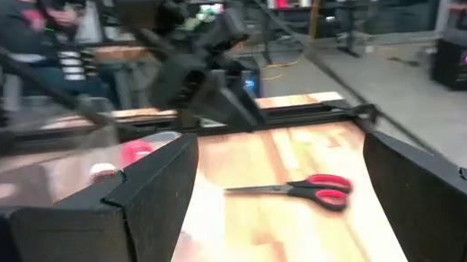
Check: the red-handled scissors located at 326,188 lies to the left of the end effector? no
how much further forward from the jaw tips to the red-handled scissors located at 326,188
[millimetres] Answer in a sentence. The red-handled scissors located at 326,188 are 274 mm ahead.
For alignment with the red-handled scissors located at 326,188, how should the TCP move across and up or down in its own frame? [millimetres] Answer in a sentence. Move 89 mm right and 228 mm down.
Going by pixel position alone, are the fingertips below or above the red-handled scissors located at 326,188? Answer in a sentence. In the 2D image, the fingertips are above the red-handled scissors located at 326,188.
